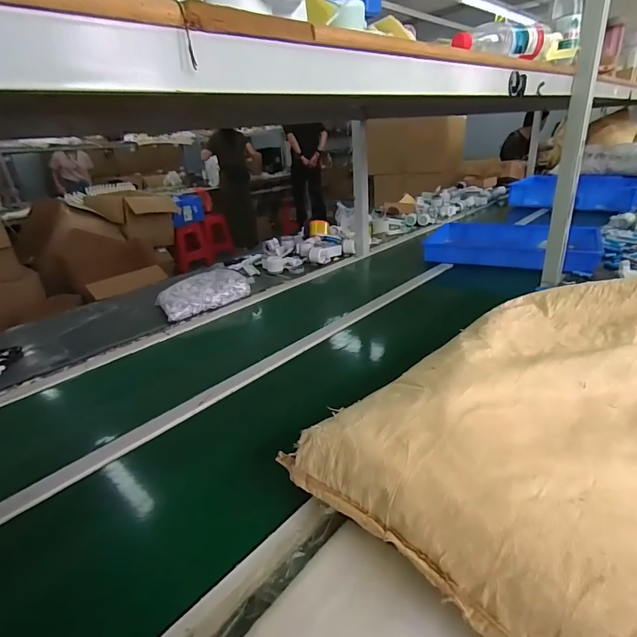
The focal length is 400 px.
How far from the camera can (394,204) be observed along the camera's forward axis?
1.995m

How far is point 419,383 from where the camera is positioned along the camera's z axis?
52.6 cm

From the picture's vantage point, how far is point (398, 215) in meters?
1.996

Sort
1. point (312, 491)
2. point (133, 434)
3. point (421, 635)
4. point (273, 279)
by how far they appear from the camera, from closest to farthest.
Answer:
point (421, 635) → point (312, 491) → point (133, 434) → point (273, 279)

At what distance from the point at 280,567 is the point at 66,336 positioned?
93.6 cm

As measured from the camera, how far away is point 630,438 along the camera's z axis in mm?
408

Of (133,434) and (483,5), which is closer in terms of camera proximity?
(133,434)

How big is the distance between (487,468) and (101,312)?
1.131m

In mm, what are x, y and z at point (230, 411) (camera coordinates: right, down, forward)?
(-165, 173, 743)

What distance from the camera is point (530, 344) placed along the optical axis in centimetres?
60.6

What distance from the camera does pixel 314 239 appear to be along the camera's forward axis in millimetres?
1617

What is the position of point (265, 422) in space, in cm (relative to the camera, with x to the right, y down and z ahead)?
(-10.4, 20.3, 77.9)

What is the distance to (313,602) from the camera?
1.372 feet

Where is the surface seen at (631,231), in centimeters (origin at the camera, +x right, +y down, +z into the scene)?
(113.8, -31.6, 145.0)

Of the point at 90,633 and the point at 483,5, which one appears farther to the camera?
the point at 483,5

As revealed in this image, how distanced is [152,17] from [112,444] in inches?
24.88

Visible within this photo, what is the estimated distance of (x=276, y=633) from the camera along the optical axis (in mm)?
391

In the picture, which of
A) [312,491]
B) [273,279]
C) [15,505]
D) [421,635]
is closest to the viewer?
[421,635]

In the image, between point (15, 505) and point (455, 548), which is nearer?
point (455, 548)

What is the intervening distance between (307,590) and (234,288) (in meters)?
0.890

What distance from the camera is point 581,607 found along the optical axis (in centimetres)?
30.7

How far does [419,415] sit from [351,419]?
84 millimetres

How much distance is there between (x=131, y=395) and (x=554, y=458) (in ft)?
3.077
